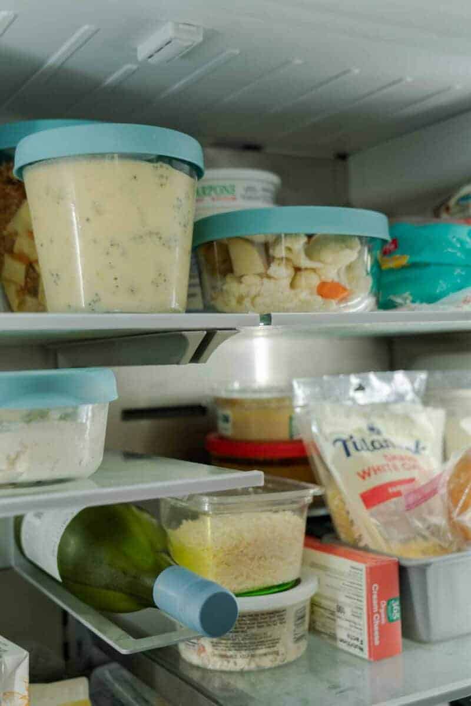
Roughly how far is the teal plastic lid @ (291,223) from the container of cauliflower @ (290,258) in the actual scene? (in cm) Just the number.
2.7
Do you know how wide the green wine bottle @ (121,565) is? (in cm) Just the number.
8.4
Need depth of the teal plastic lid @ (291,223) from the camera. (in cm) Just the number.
93.6
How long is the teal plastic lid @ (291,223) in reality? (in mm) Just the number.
147
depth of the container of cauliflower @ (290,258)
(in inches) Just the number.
37.1
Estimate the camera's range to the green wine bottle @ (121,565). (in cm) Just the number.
96.6
